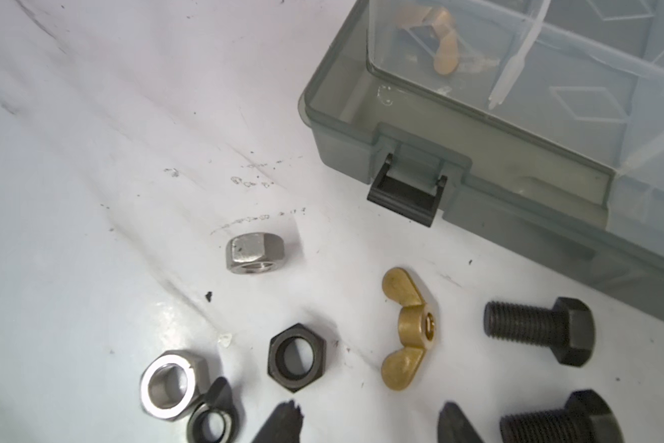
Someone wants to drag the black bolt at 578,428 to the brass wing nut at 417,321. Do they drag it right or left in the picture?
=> left
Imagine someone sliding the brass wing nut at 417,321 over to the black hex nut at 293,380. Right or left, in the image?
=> left
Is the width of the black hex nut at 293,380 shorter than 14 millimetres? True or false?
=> False
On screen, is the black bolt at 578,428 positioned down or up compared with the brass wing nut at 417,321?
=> down
